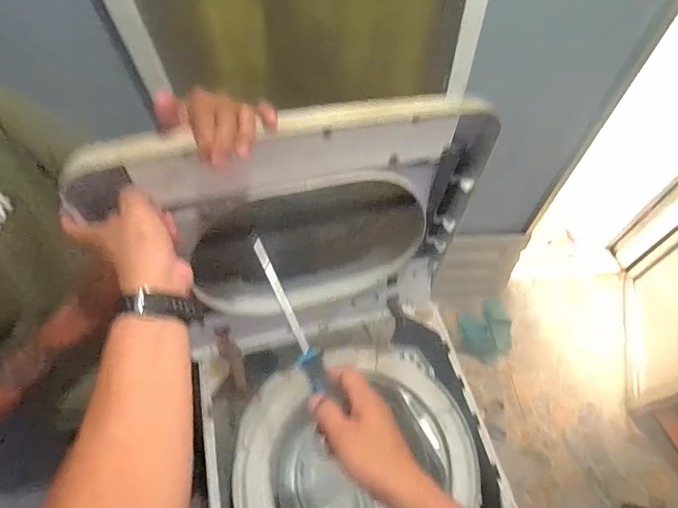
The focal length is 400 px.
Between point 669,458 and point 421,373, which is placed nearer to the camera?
point 421,373

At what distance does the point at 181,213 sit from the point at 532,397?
1.582 meters

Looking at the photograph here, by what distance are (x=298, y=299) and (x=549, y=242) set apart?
1.609 m

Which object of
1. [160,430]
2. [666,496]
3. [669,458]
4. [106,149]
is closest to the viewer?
[160,430]

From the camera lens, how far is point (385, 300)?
0.828m

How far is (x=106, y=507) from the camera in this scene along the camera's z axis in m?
0.284

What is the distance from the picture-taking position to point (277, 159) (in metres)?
0.443

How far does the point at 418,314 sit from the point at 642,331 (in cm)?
137.2

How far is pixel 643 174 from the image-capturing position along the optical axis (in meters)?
1.571

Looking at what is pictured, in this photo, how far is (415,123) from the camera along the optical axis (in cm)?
45.8

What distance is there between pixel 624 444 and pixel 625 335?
491mm

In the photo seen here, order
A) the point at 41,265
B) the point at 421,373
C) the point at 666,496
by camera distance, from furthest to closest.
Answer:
the point at 666,496, the point at 421,373, the point at 41,265

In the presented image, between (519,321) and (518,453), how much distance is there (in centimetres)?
54.4

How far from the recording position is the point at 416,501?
0.338 meters

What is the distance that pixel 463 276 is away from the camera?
157.3cm

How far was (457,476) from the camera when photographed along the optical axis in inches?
28.41

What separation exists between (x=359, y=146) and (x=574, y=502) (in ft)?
5.115

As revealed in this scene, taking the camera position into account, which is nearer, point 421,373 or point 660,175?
point 421,373

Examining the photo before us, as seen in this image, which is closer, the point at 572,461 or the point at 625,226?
the point at 572,461

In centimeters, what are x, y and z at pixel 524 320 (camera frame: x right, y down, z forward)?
(82.6, 29.4, 170.7)

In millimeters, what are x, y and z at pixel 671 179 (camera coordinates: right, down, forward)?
(1273, -285, 1431)

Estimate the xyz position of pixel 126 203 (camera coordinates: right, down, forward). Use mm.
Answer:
(-204, -49, 404)

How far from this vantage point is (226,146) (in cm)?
39.4
